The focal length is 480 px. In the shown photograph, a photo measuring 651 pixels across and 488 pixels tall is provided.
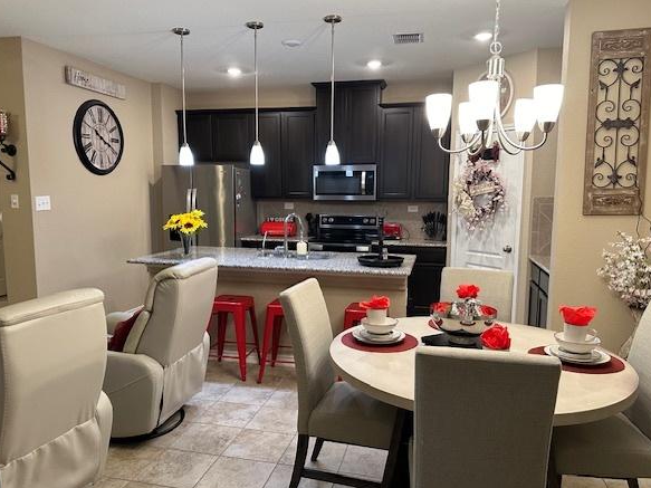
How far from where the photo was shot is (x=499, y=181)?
4.43 m

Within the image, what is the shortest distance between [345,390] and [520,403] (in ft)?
3.52

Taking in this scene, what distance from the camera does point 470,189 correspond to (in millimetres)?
4610

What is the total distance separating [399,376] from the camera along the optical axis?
5.77 ft

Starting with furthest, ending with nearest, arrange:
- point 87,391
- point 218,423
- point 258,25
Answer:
1. point 258,25
2. point 218,423
3. point 87,391

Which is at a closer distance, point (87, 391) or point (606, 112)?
point (87, 391)

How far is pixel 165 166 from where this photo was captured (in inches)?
211

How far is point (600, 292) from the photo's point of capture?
123 inches

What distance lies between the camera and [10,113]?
3.93 meters

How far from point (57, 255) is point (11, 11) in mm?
1957

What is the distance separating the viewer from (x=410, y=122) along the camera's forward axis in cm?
523

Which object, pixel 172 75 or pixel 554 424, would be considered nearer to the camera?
pixel 554 424

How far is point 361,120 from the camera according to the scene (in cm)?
532

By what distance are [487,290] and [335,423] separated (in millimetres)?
1343

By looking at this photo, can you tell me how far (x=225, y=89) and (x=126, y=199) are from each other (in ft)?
5.91

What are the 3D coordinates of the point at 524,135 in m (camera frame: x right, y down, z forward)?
(0.91, -0.50, 2.18)

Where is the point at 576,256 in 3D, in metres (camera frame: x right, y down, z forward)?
(1.66, 0.08, 3.15)

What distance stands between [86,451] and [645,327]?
2.43 m

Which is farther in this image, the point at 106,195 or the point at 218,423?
the point at 106,195

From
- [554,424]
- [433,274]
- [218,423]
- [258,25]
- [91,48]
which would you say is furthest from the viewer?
[433,274]

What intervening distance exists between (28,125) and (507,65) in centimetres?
417

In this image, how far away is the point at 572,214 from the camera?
10.3ft

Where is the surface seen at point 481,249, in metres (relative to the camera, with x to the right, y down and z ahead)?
(1.53, 0.06, 4.66)
